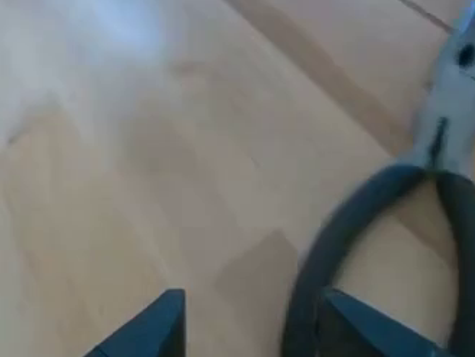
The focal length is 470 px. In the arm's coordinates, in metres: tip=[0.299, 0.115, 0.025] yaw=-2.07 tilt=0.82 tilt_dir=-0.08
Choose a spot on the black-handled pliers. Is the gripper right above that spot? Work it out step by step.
Black-handled pliers: at (474, 247)
Where the gripper would land: (308, 331)
Offset right in the image ≈ 0.048 m
Offset up in the image ≈ 0.021 m
Image right, in the arm's axes = (cos(yaw), sin(yaw)) = (cos(-2.07), sin(-2.07)) = (-0.479, -0.878)
Image up, in the arm's axes = (-sin(yaw), cos(yaw)) = (0.878, -0.479)
Move = offset right × image right + offset up × image up = 0.048 × (-0.479, -0.878) + 0.021 × (0.878, -0.479) = (-0.005, -0.052) m
Goal = tip + move = (0.299, 0.115) + (-0.005, -0.052) = (0.294, 0.063) m
Length of the move = √((-0.005)² + (-0.052)²) = 0.052 m
Lined up (within 0.02 m)? 0.052 ≥ 0.02, so no
